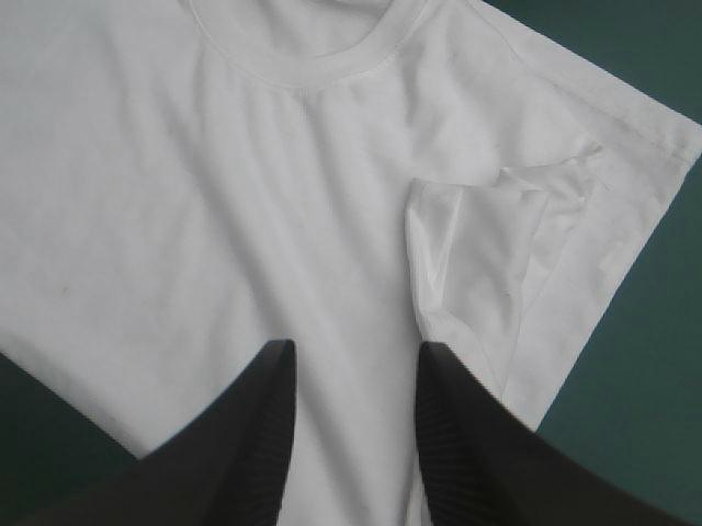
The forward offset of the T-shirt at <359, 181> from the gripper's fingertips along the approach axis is 8.3 inches.
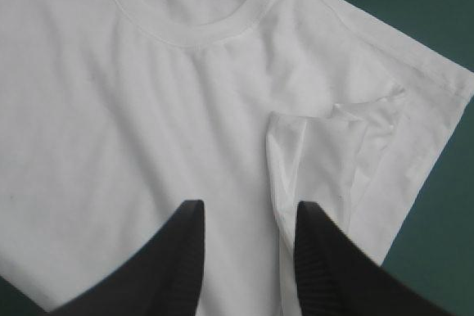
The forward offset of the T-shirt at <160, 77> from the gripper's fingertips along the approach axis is 9.0 inches.
